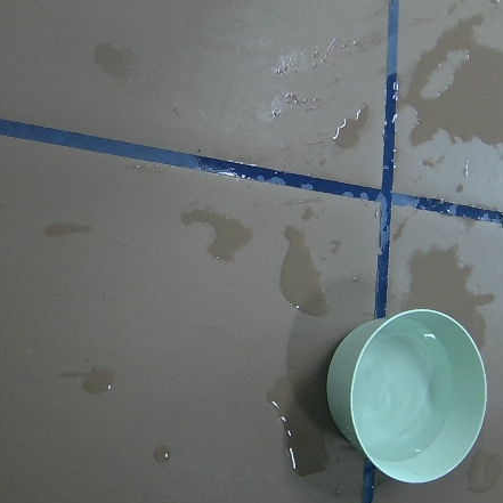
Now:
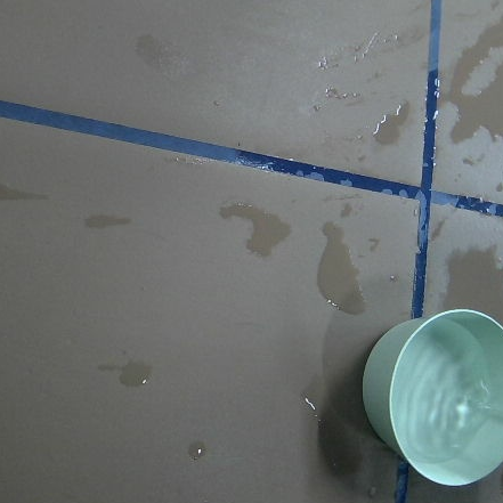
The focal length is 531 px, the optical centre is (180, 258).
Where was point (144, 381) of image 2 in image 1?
[108, 387]
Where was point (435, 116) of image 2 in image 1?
[394, 120]
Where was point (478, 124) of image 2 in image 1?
[437, 127]
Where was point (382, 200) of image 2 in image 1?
[343, 202]
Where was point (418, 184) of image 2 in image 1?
[378, 186]
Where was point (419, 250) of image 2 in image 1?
[380, 251]
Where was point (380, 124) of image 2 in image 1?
[340, 129]
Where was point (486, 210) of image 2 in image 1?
[447, 211]
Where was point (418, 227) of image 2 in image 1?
[379, 229]
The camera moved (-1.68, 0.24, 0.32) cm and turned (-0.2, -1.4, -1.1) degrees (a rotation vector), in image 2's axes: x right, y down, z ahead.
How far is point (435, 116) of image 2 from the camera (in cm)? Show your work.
Same point in image 1: (394, 120)
Lens distortion: small
Corrected for the turn = (394, 120) rotated by (0.2, 1.4, 1.1) degrees = (412, 121)
Shift in x = 412 − 435 = -23 px
Pixels from centre = 412 − 180 = 232 px
Depth = (focal length × move right − pixels from centre × move ahead) / shift = (531 × (-1.68) − 232 × 0.32) / (-23) = (-892.08 − 74.24) / (-23) = -966.32 / (-23) = 42.0 cm
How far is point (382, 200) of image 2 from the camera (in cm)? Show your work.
Same point in image 1: (343, 202)
Lens distortion: small
Corrected for the turn = (343, 202) rotated by (0.2, 1.4, 1.1) degrees = (358, 203)
Shift in x = 358 − 382 = -24 px
Pixels from centre = 358 − 180 = 178 px
Depth = (focal length × move right − pixels from centre × move ahead) / shift = (531 × (-1.68) − 178 × 0.32) / (-24) = (-892.08 − 56.96) / (-24) = -949.04 / (-24) = 39.5 cm
